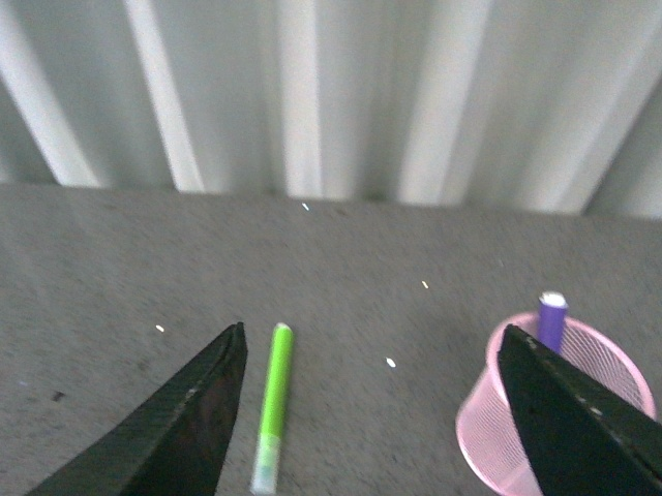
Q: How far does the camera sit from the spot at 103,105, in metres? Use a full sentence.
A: From the viewpoint of this photo, the spot at 103,105 is 0.489 metres away.
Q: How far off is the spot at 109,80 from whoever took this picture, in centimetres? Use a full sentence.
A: Along the camera's viewing axis, the spot at 109,80 is 47.4 centimetres out.
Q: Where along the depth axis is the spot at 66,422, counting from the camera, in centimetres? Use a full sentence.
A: The distance from the camera to the spot at 66,422 is 30.9 centimetres.
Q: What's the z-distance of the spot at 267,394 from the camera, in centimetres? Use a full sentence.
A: The spot at 267,394 appears at a camera distance of 32.2 centimetres.
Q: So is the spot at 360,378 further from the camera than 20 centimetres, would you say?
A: Yep
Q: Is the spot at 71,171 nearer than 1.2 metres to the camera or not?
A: Yep
